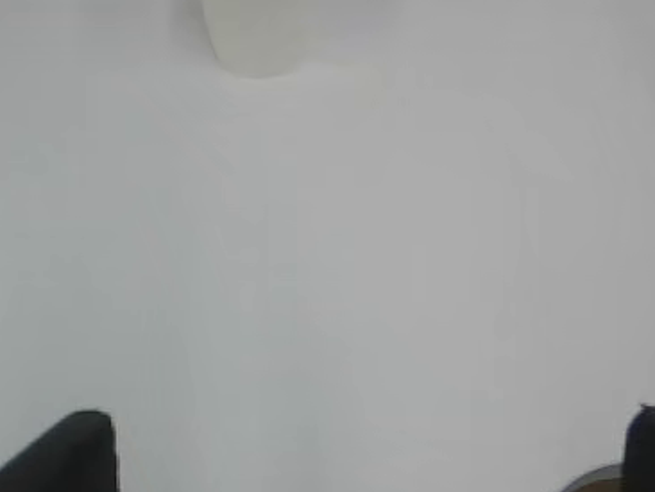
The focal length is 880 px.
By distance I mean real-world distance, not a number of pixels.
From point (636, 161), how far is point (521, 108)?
0.069 m

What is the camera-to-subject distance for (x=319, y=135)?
47.3 cm

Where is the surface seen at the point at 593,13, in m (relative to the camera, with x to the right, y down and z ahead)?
(0.161, -0.141, 0.529)

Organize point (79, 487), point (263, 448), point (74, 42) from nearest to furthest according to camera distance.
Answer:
point (79, 487) < point (263, 448) < point (74, 42)

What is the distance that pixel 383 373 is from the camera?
15.02 inches

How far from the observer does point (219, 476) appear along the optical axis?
35.6 centimetres

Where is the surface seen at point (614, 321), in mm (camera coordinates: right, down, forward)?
(130, 34, 392)

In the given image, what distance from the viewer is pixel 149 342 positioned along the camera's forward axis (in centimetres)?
39.4

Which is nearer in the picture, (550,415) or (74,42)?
(550,415)

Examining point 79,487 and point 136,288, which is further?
point 136,288

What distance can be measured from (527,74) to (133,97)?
22.2cm

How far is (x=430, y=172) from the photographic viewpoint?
17.84 inches

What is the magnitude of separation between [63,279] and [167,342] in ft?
0.203

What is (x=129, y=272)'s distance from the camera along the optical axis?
0.417m

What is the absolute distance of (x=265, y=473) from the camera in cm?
35.7

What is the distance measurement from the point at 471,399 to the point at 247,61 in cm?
23.1

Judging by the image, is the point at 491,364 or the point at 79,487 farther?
the point at 491,364

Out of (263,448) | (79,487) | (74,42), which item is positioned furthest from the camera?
(74,42)

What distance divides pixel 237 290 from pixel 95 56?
190 millimetres

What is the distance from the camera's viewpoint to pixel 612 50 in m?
0.505

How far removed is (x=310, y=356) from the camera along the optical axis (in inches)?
15.25

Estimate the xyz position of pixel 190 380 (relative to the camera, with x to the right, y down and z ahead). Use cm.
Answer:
(-5.9, 5.8, 38.2)

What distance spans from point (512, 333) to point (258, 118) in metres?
0.185
